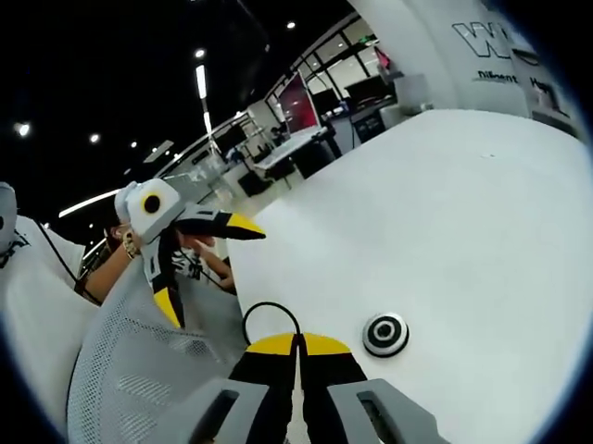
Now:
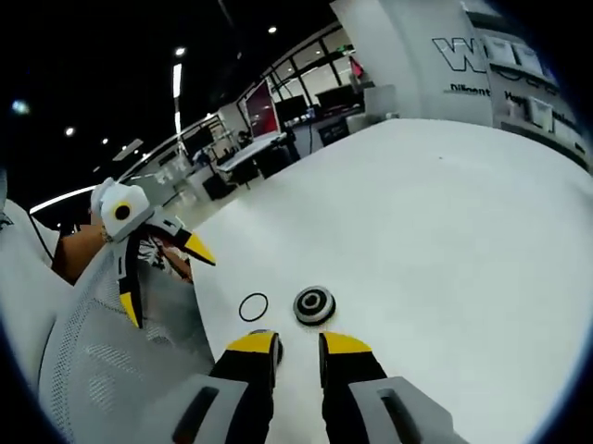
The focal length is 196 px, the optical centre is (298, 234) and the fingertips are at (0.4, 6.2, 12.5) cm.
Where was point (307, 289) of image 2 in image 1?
[378, 316]
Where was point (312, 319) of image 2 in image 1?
[385, 352]
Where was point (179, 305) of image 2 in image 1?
[222, 315]
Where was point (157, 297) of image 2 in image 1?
[198, 306]
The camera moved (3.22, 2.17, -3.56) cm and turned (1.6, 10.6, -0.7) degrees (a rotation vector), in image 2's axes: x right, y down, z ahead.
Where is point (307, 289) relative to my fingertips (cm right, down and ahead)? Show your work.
Same point in image 1: (378, 316)
Lens distortion: too large to triangulate
Depth ≈ 20.3 cm
Right of the camera ≈ 0.9 cm
Down from the camera ≈ 5.9 cm
Offset = (right, down, depth) - fingertips = (0.9, 5.9, 20.3) - (0.4, 6.2, 12.5) = (0.5, -0.3, 7.8) cm
Between the fingers? no
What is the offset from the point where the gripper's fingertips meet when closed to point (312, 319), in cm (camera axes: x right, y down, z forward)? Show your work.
Same point in image 1: (385, 352)
Lens distortion: too large to triangulate
Depth ≈ 17.8 cm
Right of the camera ≈ 1.3 cm
Down from the camera ≈ 8.3 cm
Offset = (right, down, depth) - fingertips = (1.3, 8.3, 17.8) - (0.4, 6.2, 12.5) = (0.9, 2.1, 5.3) cm
Between the fingers? no
